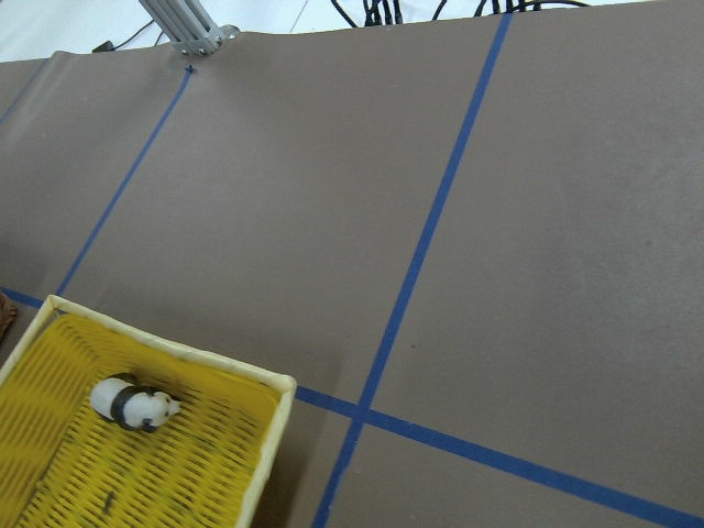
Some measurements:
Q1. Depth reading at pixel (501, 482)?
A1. 31.1 cm.

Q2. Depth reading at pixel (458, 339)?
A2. 36.4 cm.

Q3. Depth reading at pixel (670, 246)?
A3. 33.9 cm.

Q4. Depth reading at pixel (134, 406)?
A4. 38.4 cm.

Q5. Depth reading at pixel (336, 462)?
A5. 35.3 cm.

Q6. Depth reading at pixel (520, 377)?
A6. 33.6 cm.

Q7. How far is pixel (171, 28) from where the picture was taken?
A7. 66.0 cm.

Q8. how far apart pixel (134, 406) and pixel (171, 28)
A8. 50.3 cm.

